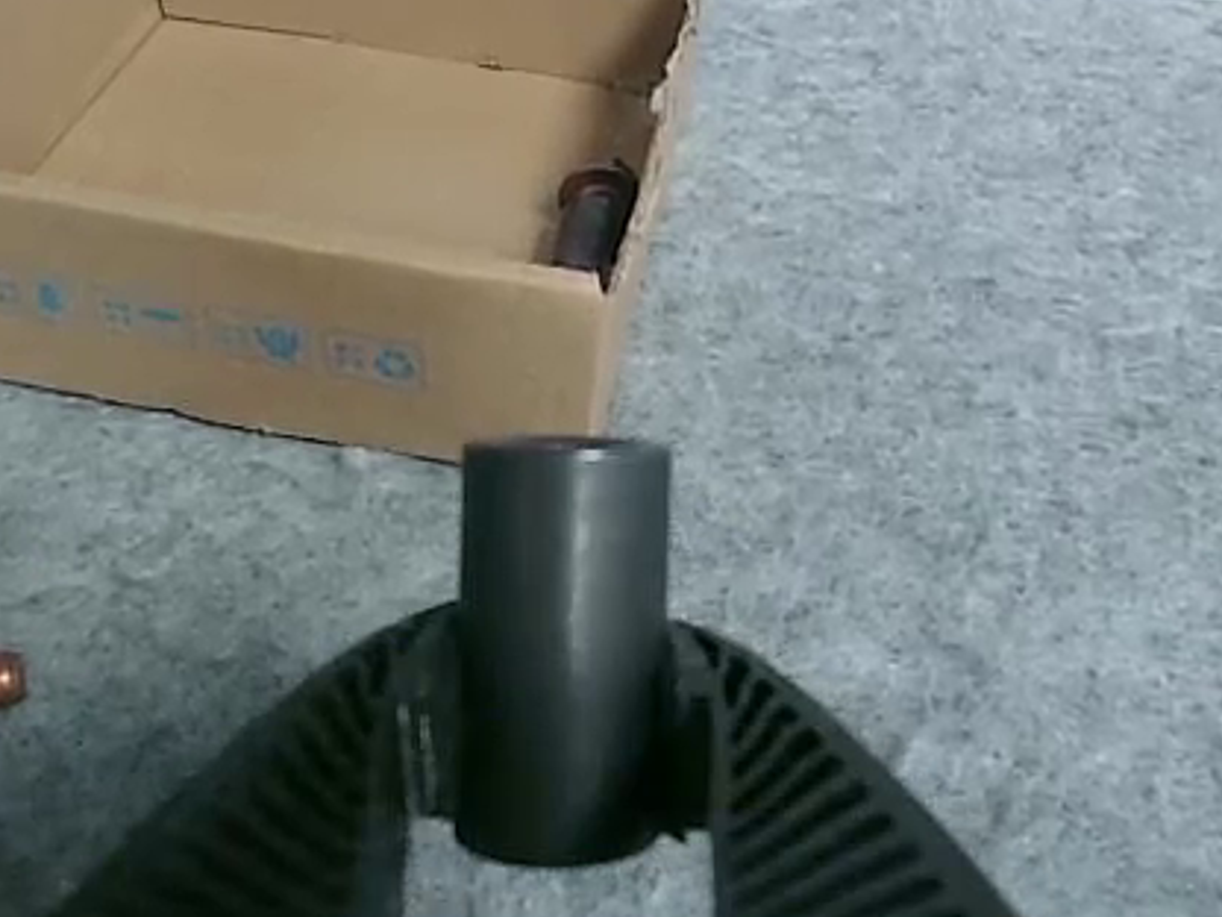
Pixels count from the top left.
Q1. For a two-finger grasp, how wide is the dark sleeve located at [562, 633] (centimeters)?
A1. I'd say 2.0 cm.

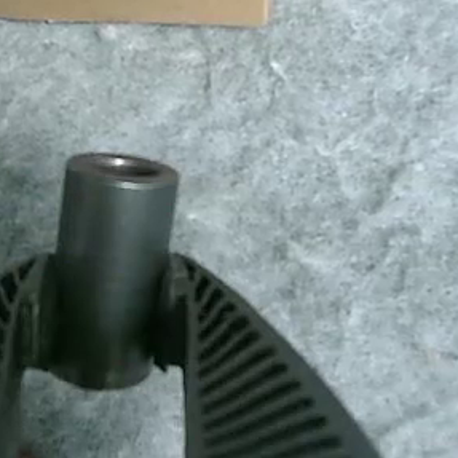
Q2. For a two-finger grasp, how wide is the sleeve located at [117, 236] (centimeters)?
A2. I'd say 1.7 cm.

